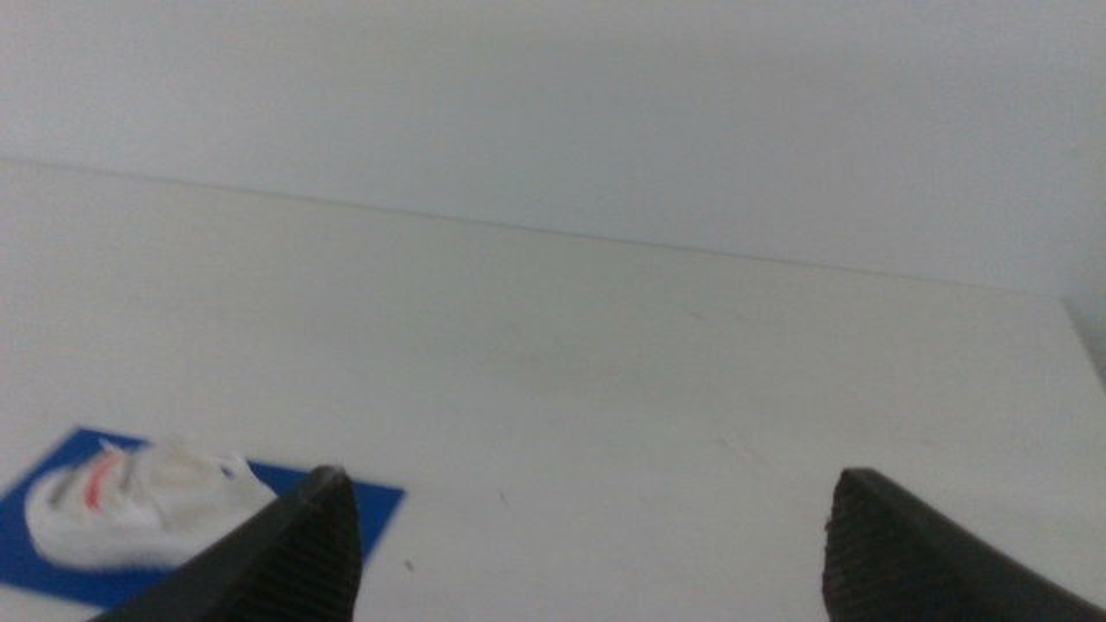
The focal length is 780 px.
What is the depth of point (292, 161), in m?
0.68
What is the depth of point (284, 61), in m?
0.63
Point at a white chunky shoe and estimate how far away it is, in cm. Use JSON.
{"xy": [132, 510], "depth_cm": 34.6}
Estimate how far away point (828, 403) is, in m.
0.48
